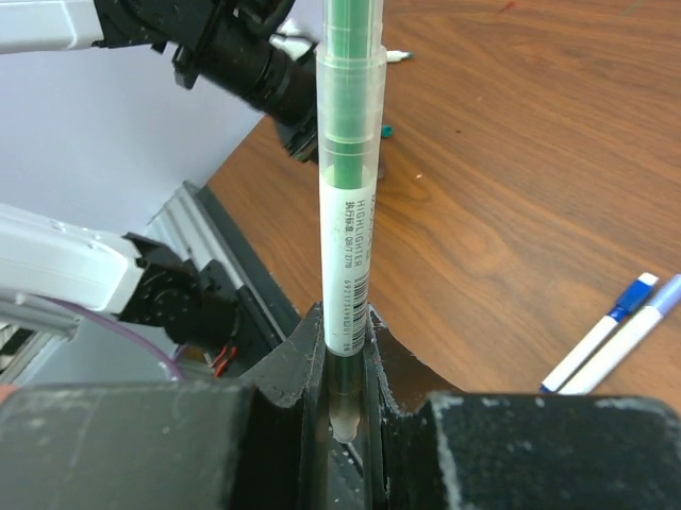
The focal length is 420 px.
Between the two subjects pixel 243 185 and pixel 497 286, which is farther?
pixel 243 185

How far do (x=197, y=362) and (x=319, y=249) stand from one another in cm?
20.6

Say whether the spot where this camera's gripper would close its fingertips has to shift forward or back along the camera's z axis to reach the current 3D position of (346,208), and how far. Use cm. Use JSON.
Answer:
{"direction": "back", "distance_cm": 7.4}

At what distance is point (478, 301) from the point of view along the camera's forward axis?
355 mm

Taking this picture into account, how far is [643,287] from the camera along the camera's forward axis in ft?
0.933

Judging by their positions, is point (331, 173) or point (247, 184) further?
point (247, 184)

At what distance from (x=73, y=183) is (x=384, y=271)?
1.549ft

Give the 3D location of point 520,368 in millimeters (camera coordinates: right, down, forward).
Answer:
(131, 81, 317)

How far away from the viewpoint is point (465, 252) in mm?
378

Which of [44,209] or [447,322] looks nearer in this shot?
[447,322]

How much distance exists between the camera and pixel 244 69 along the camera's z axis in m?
0.336

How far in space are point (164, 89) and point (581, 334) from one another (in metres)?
0.584

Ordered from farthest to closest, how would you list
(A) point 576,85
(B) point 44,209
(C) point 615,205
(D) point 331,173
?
(B) point 44,209, (A) point 576,85, (C) point 615,205, (D) point 331,173

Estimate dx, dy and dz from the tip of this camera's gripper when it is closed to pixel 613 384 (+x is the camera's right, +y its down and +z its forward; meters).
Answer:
(0.182, 0.066, 0.134)

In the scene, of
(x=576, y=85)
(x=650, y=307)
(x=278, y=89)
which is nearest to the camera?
(x=650, y=307)

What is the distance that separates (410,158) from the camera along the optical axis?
17.86 inches

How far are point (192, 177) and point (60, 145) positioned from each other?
183 mm

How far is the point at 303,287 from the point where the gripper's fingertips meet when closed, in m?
0.318

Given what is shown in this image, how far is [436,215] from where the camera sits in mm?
409

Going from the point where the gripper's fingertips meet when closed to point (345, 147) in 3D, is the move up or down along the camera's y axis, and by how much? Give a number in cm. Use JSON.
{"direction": "up", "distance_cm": 3.6}

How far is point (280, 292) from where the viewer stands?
18.92 inches

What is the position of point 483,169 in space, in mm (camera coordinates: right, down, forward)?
(129, -89, 401)

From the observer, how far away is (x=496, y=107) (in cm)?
42.0

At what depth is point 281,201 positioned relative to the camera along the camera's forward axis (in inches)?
21.23

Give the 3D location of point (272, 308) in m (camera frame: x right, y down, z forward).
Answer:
(-0.087, 0.054, 0.477)

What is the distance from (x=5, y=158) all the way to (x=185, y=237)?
0.770 ft

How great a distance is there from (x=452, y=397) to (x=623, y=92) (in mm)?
427
